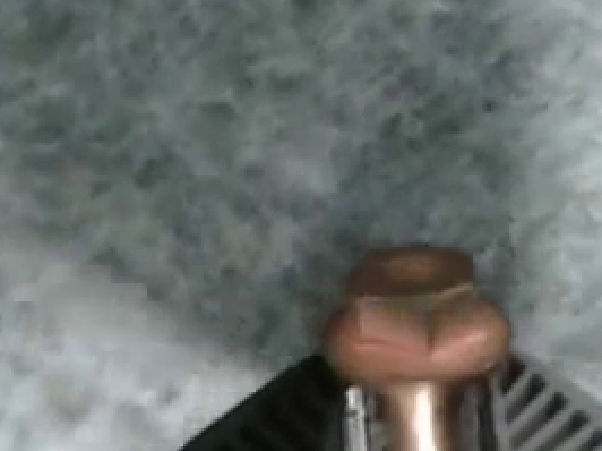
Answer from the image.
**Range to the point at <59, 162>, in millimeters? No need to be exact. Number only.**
124

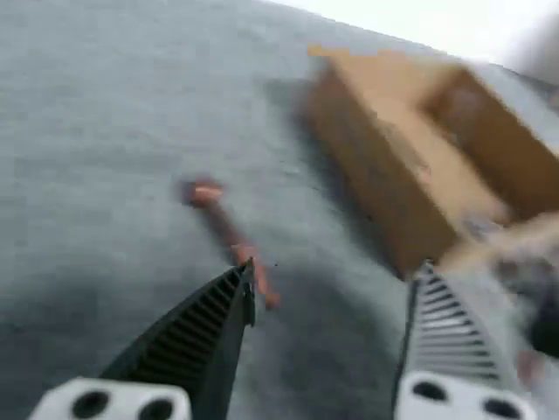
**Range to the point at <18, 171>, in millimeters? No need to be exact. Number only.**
210

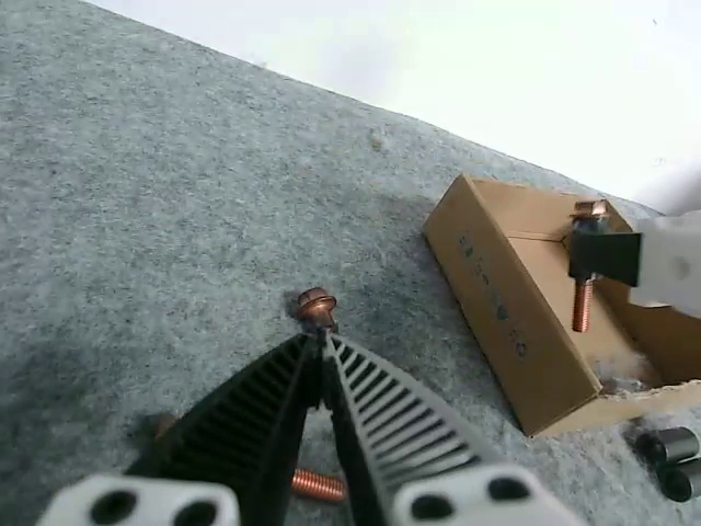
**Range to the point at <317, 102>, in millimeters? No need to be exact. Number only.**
444

